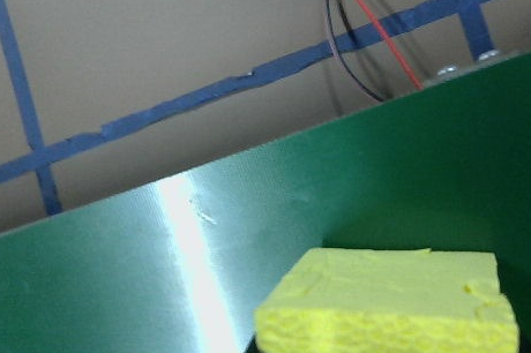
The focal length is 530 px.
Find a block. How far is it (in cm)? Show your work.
Location: (369, 333)
Edges: (256, 333), (517, 333)
Span in pixels = 517 - 256 = 261 px
Physical span ≈ 6.2 cm
Distance from the camera = focal length * physical span / span in pixels = 530 * 6.2 / 261 = 12.6 cm
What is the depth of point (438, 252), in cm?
17.6
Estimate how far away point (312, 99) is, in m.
0.259
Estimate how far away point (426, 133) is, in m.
0.177
